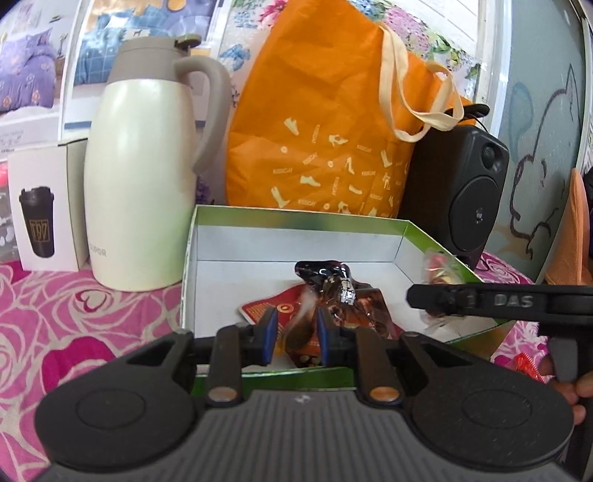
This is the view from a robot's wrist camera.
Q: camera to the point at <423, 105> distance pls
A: 35.4 cm.
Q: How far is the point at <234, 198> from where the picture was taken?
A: 30.0 cm.
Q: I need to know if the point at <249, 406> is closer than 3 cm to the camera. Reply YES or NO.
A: NO.
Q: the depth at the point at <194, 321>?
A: 22.1 cm.
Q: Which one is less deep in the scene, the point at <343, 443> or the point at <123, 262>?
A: The point at <343, 443>.
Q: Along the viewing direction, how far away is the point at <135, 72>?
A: 18.2 cm.
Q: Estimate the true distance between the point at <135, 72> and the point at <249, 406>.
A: 27.7 cm.
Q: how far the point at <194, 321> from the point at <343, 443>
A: 20.7 cm.
